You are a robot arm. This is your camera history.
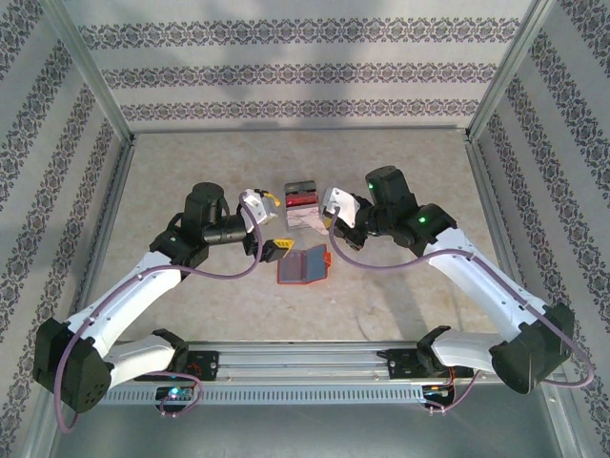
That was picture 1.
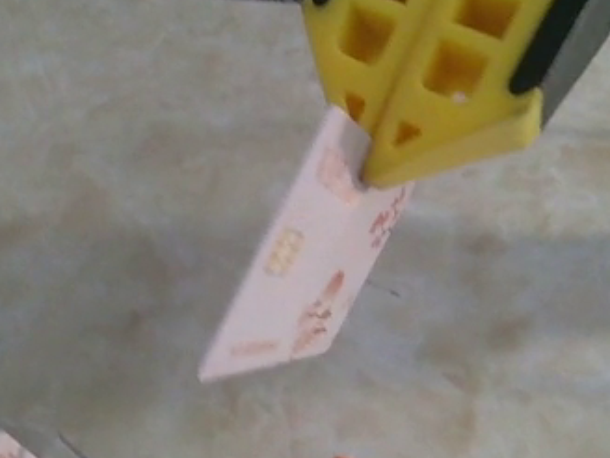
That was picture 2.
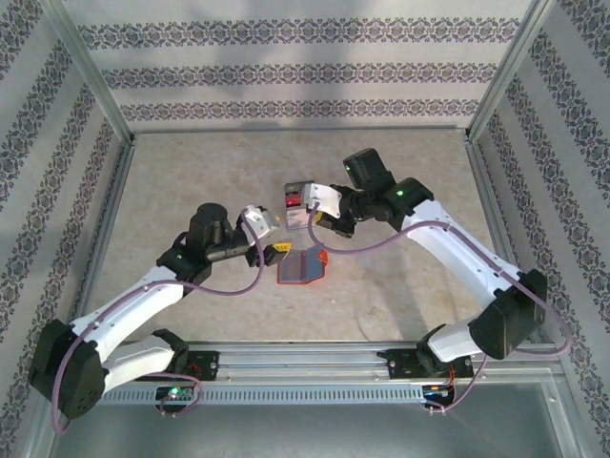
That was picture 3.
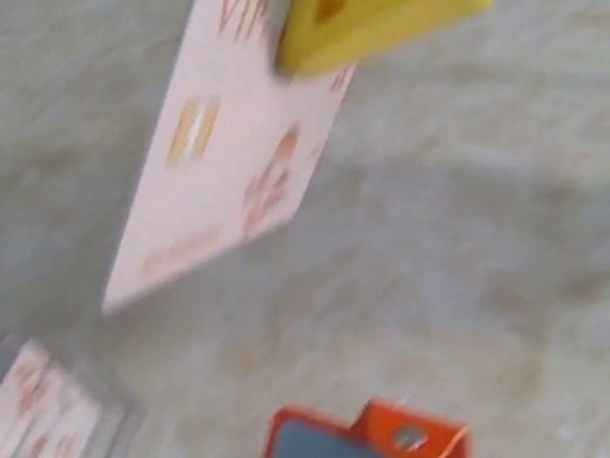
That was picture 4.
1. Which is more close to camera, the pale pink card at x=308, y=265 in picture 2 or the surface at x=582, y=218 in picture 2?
the pale pink card at x=308, y=265 in picture 2
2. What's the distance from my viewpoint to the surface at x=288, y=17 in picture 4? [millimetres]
118 millimetres
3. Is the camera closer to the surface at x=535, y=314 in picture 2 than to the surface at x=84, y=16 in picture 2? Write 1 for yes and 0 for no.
1
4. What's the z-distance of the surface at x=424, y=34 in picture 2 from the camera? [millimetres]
143 millimetres
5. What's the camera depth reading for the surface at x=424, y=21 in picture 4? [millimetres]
117 millimetres
